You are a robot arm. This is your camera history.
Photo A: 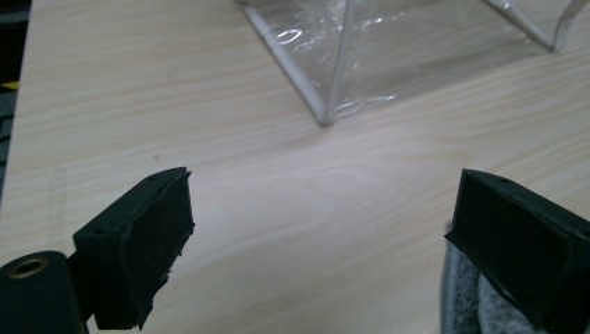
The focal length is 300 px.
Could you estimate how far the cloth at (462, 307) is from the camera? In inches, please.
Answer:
It's about 6.4 in away.
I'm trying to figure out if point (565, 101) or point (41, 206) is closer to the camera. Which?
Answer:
The closer one is point (41, 206).
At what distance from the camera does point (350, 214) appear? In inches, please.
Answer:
Approximately 7.4 in.
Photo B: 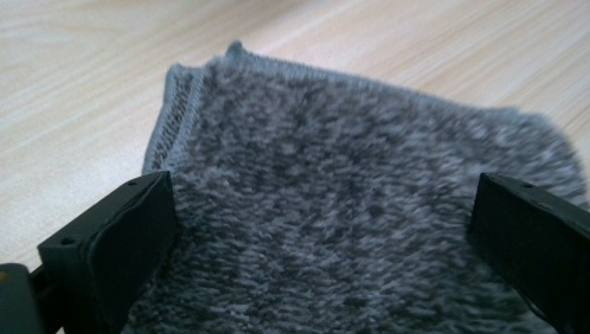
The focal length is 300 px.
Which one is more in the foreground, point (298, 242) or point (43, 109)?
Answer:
It looks like point (298, 242) is nearer.
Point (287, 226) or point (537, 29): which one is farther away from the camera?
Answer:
Point (537, 29) lies farther out.
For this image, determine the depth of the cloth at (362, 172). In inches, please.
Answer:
Approximately 3.9 in.
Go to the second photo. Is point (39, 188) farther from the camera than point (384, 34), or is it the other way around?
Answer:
My answer is point (384, 34).
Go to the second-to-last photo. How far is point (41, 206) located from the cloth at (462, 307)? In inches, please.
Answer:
9.9 in
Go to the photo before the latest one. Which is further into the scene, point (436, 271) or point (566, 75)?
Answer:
Point (566, 75), I'd say.
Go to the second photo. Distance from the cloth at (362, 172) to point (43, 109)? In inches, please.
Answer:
It's about 5.2 in.
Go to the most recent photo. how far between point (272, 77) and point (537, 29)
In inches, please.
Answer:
Just about 6.3 in.
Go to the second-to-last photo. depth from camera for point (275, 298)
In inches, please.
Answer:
Depth: 6.4 in.
